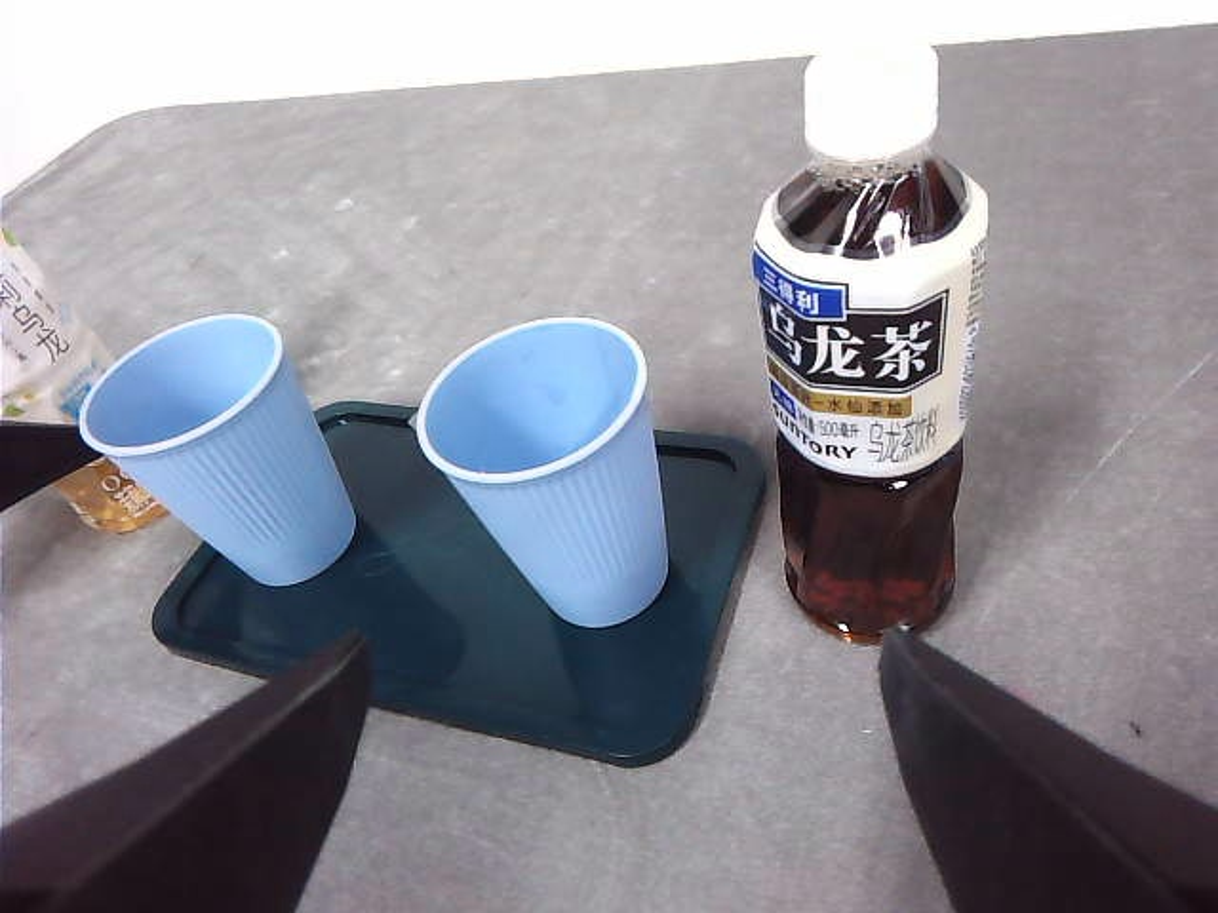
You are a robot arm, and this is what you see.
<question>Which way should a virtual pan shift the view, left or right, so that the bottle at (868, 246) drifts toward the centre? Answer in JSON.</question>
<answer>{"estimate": "right"}</answer>
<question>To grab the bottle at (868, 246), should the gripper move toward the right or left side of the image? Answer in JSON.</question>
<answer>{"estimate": "right"}</answer>
